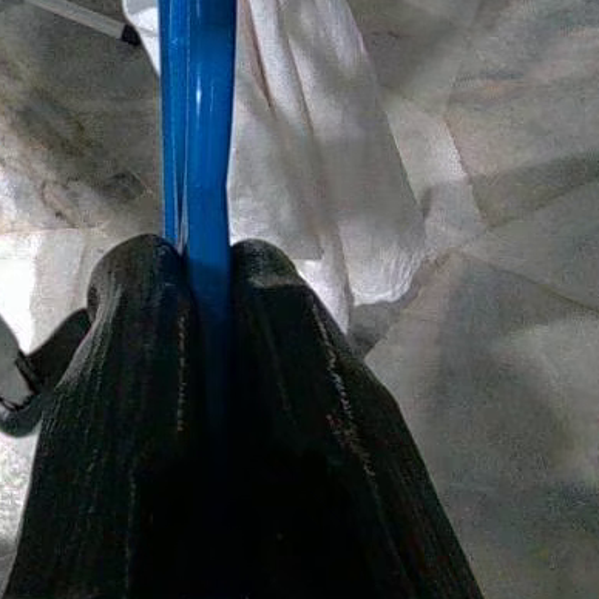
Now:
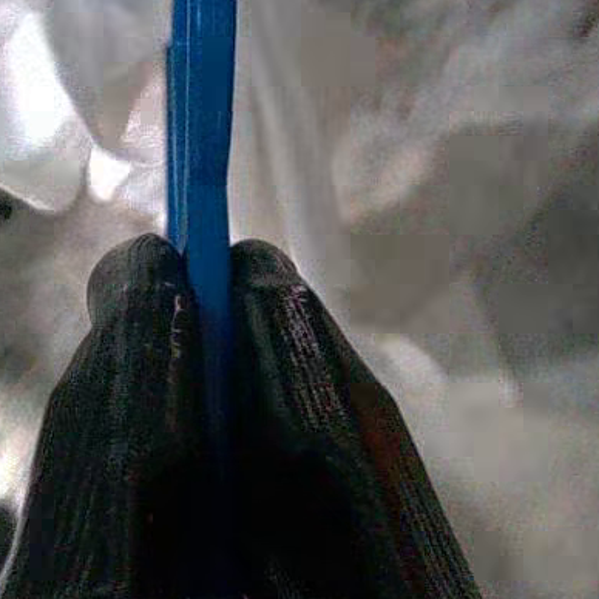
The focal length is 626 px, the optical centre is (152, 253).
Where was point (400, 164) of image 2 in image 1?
[571, 43]
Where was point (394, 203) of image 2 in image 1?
[551, 86]
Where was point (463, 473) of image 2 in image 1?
[543, 369]
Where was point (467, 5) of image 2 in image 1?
out of view
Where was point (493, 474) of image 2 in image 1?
[574, 376]
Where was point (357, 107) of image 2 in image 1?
out of view
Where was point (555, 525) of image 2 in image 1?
out of view
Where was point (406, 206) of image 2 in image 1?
[564, 92]
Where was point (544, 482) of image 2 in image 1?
out of view
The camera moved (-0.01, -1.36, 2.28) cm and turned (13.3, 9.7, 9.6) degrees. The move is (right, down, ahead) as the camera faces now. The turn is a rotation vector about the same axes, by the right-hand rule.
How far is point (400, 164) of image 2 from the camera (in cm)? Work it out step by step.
Match in image 1: (571, 43)
Lens distortion: small
With the camera's turn undone = (571, 43) rotated by (-13.3, -9.7, -9.6) degrees = (392, 157)
Parallax in x = 392 - 400 = -8 px, too small to triangulate
Depth ~ 78.7 cm
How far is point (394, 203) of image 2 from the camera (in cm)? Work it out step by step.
Match in image 1: (551, 86)
Lens distortion: small
With the camera's turn undone = (551, 86) rotated by (-13.3, -9.7, -9.6) degrees = (386, 194)
Parallax in y = 194 - 203 = -9 px, too small to triangulate
Depth ~ 76.0 cm
